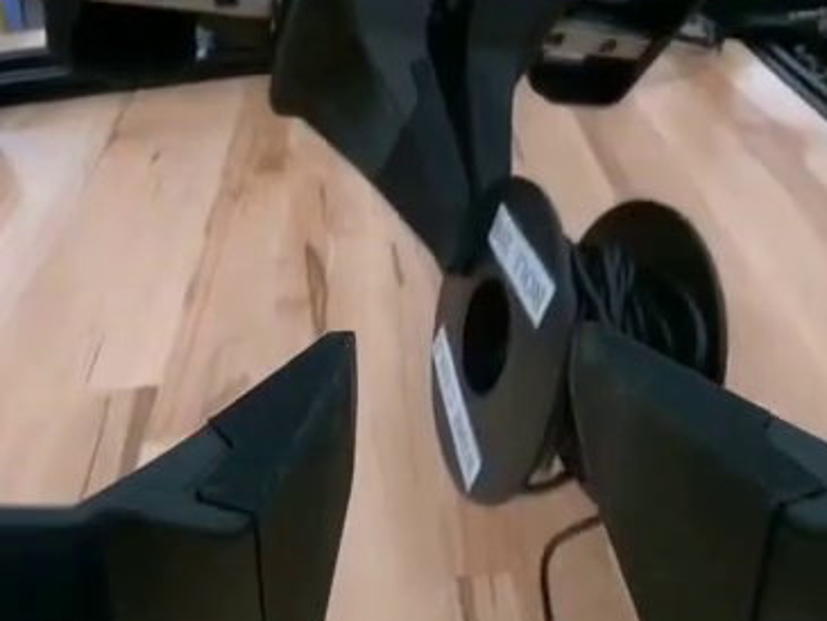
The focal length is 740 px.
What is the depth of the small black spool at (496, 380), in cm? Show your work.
Physical span ~ 6.5 cm
Edges: (481, 503), (522, 179)
Span in pixels = sqrt((522 - 481)**2 + (503 - 179)**2) = 327 px
Depth = focal length * physical span / span in pixels = 740 * 6.5 / 327 = 14.7 cm
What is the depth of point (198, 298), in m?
0.365
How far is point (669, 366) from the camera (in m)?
0.088
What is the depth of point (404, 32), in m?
0.183
